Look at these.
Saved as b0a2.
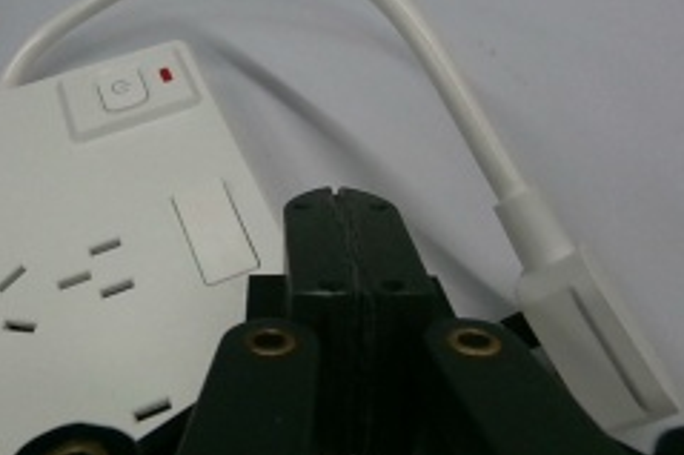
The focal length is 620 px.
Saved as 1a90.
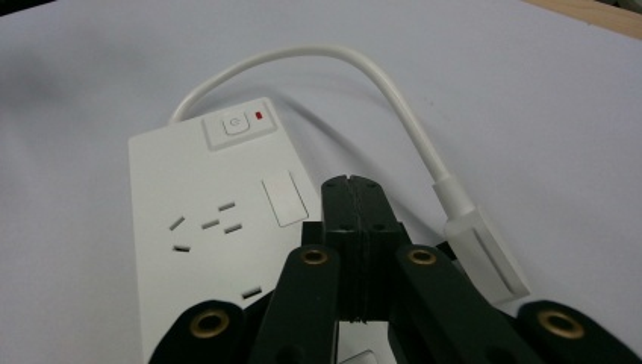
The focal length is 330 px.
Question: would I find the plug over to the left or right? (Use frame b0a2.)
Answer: Right.

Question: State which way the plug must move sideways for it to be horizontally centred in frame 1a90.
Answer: Left.

